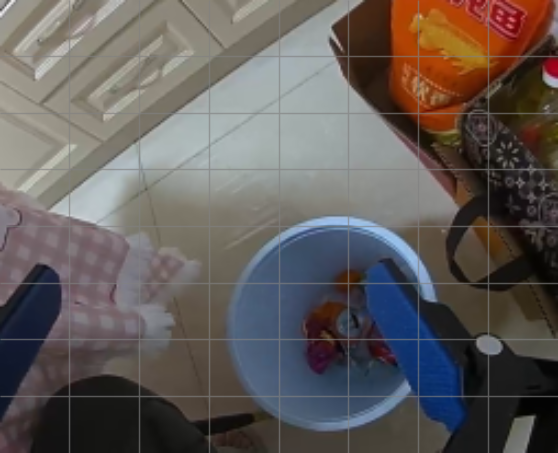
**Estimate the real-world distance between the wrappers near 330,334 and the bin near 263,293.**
Close to 16.4 cm.

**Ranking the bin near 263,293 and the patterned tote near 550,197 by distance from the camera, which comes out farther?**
The bin, it's more distant.

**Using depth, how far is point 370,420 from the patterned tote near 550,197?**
Best guess: 28.4 cm.

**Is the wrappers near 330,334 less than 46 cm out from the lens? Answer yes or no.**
No.

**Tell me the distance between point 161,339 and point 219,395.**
My estimate is 45.9 cm.

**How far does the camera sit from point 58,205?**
Depth: 109.9 cm.

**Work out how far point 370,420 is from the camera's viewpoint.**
Point 370,420 sits about 37.6 cm away.

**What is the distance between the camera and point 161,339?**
I'd estimate 34.9 cm.

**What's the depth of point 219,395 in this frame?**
Somewhere near 74.2 cm.

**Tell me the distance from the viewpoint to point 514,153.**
I'd estimate 34.4 cm.

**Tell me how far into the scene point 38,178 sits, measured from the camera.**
Approximately 96.0 cm.

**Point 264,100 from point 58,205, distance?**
The distance is about 73.3 cm.

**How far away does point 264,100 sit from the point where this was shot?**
87.9 cm, roughly.

